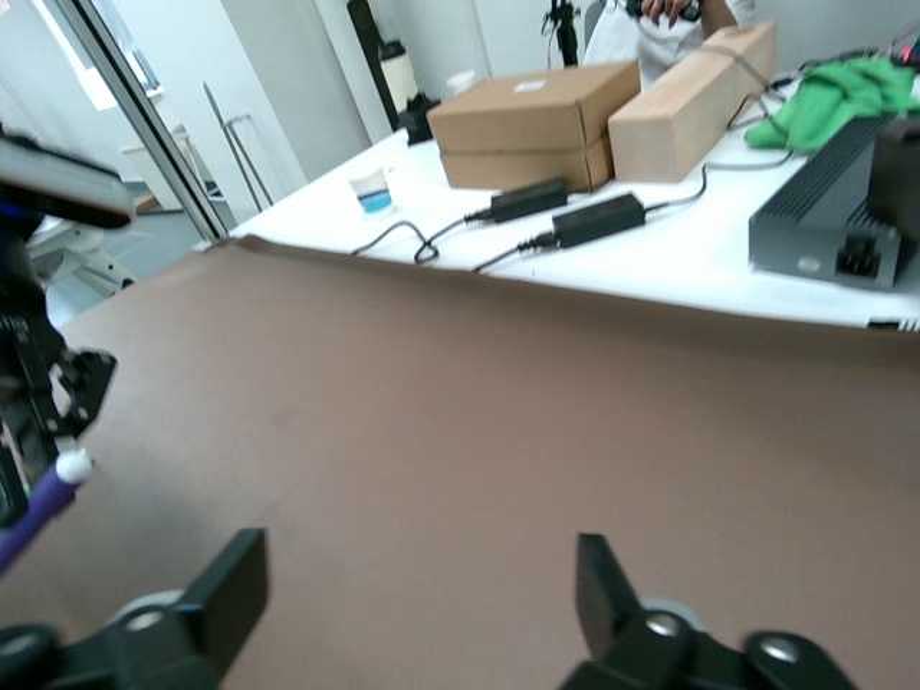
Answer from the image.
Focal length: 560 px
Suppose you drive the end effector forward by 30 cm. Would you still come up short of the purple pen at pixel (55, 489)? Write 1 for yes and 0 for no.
0
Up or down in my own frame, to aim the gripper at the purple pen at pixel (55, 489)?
down
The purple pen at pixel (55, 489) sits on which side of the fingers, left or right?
left
